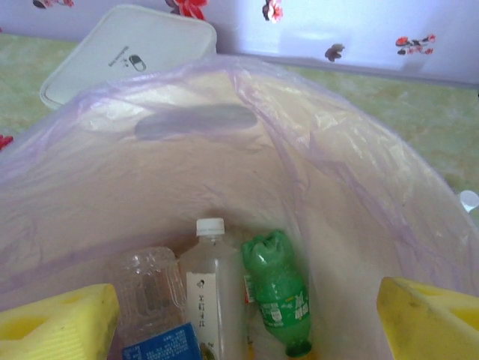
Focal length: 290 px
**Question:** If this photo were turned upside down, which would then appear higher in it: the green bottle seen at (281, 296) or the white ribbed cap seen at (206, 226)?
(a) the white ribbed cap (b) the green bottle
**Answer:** b

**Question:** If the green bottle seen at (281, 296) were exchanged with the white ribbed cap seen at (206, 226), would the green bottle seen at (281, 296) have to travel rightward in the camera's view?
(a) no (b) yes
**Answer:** a

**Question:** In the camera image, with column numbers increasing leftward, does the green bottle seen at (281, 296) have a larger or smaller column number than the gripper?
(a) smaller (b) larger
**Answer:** a

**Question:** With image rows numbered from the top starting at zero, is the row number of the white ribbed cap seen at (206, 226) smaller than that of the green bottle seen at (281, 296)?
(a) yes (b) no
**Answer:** a

